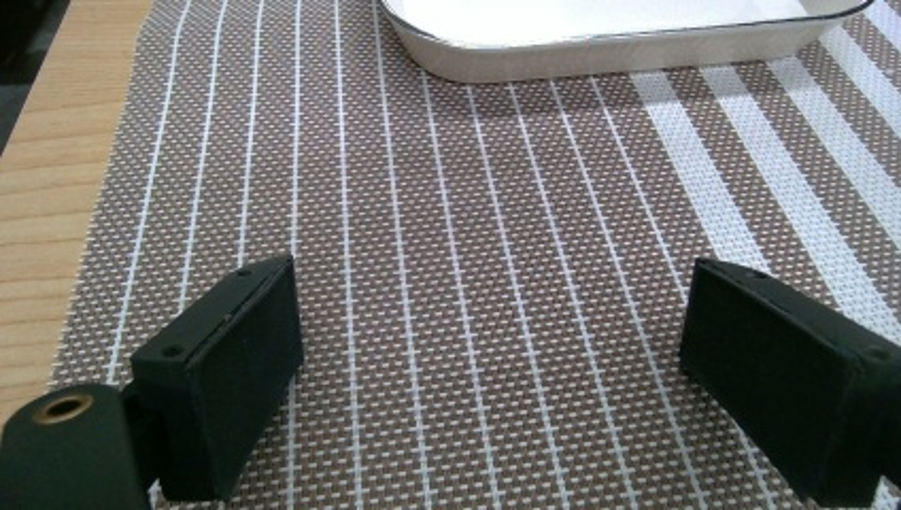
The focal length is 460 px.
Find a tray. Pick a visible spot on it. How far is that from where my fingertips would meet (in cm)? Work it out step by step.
Where the fingertips would meet: at (489, 285), depth ≈ 11.4 cm
Tray: at (545, 49), depth ≈ 12.4 cm
Forward = object depth - fingertip depth = 12.4 - 11.4 = 1.0 cm
Right of the fingertips ≈ 1.6 cm
Down from the fingertips ≈ -6.3 cm
Total distance = √(forward² + right² + down²) = √(1.0² + 1.6² + (-6.3)²) = 6.6 cm
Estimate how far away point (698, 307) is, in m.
0.08
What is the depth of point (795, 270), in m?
0.11
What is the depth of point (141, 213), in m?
0.12
